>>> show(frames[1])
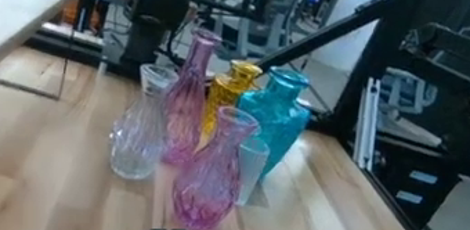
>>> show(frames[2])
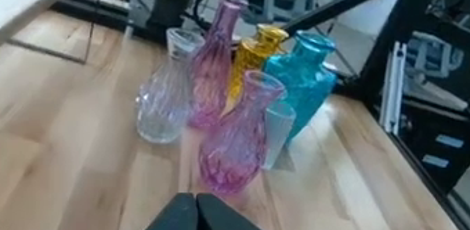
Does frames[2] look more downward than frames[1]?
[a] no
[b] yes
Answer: b
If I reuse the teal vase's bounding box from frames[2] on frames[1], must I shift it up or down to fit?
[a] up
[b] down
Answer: b
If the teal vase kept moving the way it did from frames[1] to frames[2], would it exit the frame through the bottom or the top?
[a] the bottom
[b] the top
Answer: b
